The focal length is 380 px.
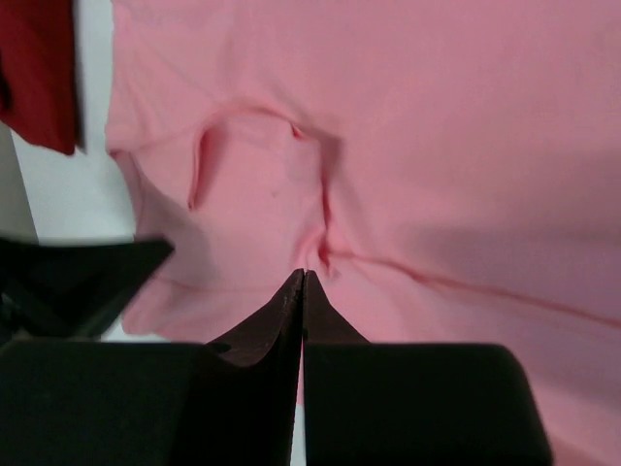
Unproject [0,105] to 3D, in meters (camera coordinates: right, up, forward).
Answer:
(-0.305, 0.120, 0.361)

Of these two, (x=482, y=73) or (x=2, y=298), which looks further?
(x=2, y=298)

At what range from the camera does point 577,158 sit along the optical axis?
0.144 meters

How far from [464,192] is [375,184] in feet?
0.143

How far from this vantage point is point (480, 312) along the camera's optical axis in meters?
0.183

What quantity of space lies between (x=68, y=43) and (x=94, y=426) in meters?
0.389

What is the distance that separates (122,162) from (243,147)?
14.2 cm

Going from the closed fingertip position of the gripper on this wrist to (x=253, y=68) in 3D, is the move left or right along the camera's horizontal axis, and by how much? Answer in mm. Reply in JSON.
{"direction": "left", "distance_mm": 32}

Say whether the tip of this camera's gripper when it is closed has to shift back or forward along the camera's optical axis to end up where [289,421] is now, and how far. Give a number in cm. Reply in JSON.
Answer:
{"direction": "back", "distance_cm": 9.1}

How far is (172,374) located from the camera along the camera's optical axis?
0.033m

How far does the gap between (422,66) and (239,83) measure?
112 millimetres

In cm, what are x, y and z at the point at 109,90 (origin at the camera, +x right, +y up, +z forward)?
(-17.4, 11.6, 31.3)

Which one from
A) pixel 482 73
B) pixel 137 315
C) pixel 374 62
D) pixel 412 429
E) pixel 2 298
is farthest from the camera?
pixel 137 315

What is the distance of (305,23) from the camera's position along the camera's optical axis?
7.59 inches

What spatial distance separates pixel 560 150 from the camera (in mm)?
147

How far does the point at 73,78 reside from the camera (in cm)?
33.4

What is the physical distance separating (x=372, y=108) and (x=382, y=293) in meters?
0.098

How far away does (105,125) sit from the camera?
12.92 inches

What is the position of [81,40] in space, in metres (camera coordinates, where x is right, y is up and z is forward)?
(-0.199, 0.159, 0.316)

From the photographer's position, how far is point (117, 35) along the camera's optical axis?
27.8 centimetres

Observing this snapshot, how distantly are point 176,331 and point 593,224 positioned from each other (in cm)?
31.2

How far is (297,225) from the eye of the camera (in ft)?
0.759

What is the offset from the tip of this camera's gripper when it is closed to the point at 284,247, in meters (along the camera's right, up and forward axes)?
(-0.016, 0.008, 0.092)

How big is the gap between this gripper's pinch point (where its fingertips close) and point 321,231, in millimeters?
75

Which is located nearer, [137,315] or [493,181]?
[493,181]

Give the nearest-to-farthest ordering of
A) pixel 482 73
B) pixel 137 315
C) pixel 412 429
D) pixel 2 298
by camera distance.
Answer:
pixel 412 429, pixel 482 73, pixel 2 298, pixel 137 315

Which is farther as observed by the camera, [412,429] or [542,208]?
[542,208]
